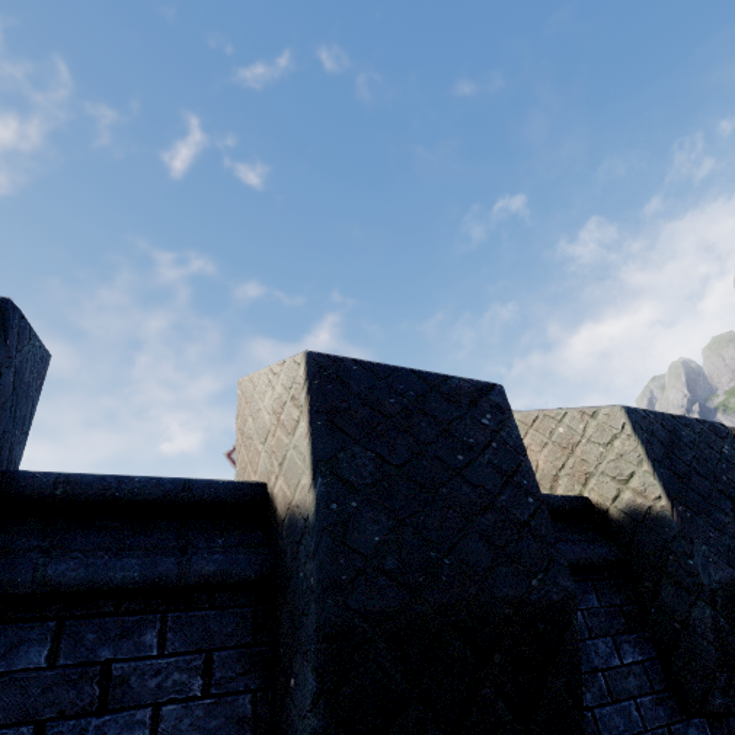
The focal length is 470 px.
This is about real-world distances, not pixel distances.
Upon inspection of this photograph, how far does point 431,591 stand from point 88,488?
1.53 meters

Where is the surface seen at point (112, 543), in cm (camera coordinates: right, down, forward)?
(-107, 74, 195)

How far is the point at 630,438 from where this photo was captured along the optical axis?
3.42 meters

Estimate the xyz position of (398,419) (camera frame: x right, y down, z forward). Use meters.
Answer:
(0.15, 0.26, 2.37)

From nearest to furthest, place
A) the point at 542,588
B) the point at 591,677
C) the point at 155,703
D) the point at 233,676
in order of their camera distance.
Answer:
1. the point at 155,703
2. the point at 233,676
3. the point at 542,588
4. the point at 591,677

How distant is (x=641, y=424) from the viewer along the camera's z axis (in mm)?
3470

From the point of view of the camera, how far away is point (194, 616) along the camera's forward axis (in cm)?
197

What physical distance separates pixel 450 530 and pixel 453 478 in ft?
0.86

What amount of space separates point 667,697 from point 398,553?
7.41 ft

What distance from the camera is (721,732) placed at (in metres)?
3.05

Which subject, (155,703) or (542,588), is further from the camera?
(542,588)

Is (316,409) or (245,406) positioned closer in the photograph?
(316,409)

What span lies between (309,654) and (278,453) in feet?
2.95

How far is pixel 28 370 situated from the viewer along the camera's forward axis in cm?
219

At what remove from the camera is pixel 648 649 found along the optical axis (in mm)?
3104

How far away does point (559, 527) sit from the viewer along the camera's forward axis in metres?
3.36

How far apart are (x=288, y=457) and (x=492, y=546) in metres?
1.03

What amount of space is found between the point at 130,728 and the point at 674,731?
2955mm

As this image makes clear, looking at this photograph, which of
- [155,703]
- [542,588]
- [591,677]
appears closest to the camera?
[155,703]

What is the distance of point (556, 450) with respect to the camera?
3933 millimetres

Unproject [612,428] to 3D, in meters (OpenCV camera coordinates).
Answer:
(1.79, 0.45, 3.55)

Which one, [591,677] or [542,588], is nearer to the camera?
[542,588]

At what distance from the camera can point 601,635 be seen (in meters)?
2.98
